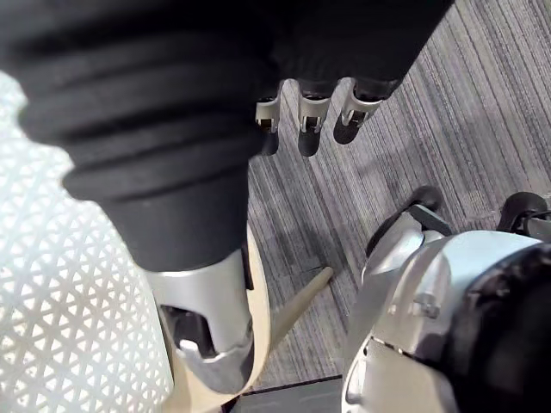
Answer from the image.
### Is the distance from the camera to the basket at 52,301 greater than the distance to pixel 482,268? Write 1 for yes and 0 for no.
1

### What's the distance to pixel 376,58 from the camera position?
The camera is 7.6 cm from pixel 376,58.

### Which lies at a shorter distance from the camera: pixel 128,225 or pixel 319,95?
Pixel 128,225 sits closer.

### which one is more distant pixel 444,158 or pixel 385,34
Pixel 444,158 sits farther back.

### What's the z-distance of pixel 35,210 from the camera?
Approximately 18.3 cm.

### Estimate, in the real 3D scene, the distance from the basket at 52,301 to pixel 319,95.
Somewhere around 21.7 cm.

